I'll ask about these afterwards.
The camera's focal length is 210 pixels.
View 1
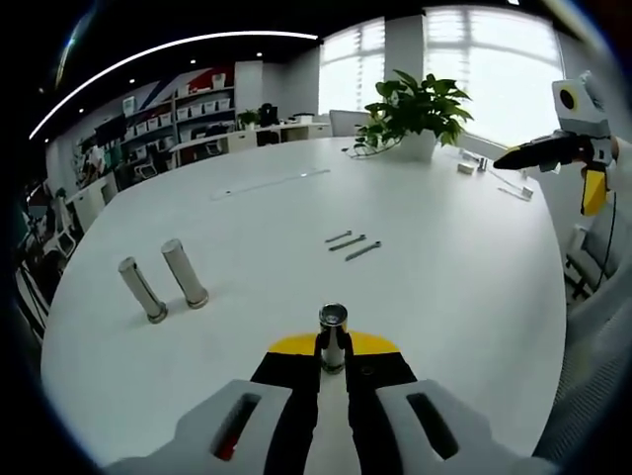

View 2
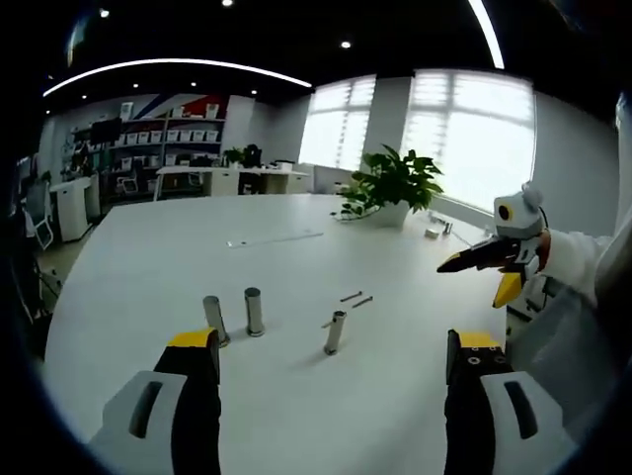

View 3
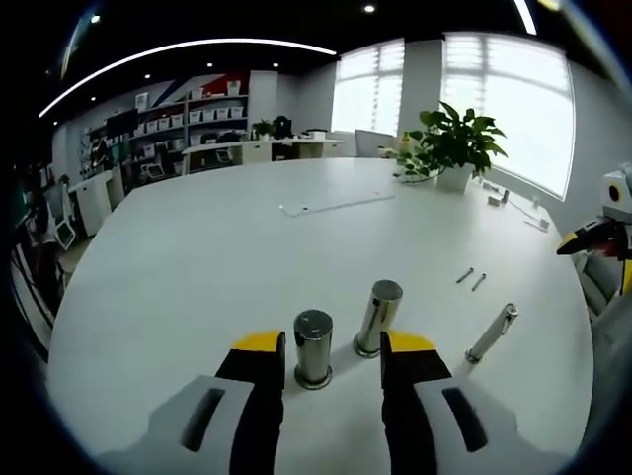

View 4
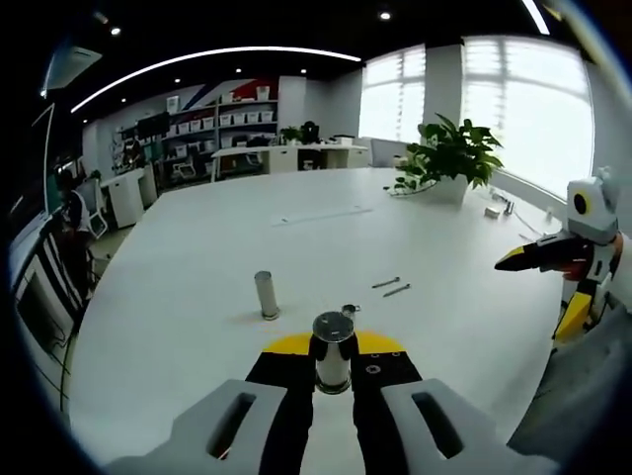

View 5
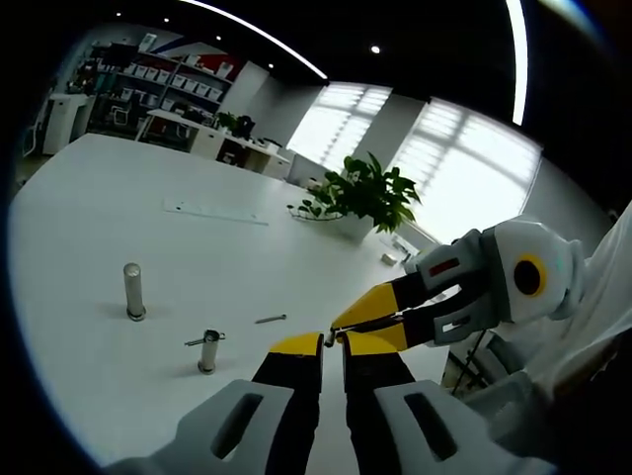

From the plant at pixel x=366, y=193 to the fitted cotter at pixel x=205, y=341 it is 759 millimetres.
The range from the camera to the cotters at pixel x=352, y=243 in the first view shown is 252 millimetres.
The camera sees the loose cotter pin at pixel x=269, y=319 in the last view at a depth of 274 millimetres.
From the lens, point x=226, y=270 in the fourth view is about 324 millimetres away.
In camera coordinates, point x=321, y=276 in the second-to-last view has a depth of 329 millimetres.
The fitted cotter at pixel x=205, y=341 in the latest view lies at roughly 133 millimetres from the camera.
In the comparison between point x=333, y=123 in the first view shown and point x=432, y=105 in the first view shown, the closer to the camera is point x=432, y=105 in the first view shown.
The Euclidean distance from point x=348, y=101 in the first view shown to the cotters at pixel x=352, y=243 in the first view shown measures 3752 millimetres.
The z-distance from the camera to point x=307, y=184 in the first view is 426 millimetres.
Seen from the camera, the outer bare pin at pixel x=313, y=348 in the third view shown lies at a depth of 96 millimetres.
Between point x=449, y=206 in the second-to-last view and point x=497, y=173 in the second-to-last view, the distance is 1797 millimetres.
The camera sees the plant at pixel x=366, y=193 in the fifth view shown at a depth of 801 millimetres.
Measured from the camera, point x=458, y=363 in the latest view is 1713 millimetres away.
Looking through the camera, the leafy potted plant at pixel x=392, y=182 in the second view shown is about 846 millimetres away.
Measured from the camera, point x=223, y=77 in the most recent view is 3447 millimetres away.
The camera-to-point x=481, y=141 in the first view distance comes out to 1585 millimetres.
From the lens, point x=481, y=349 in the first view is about 124 millimetres away.
